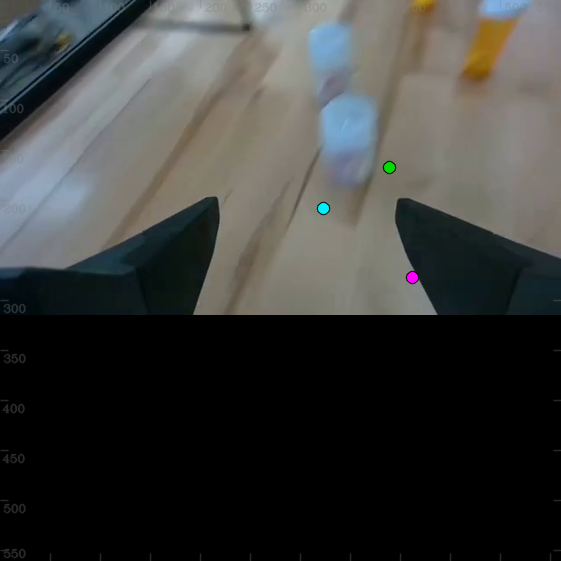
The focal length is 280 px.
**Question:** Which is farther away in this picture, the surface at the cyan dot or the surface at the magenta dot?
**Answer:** surface at the cyan dot

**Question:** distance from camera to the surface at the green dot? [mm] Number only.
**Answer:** 207

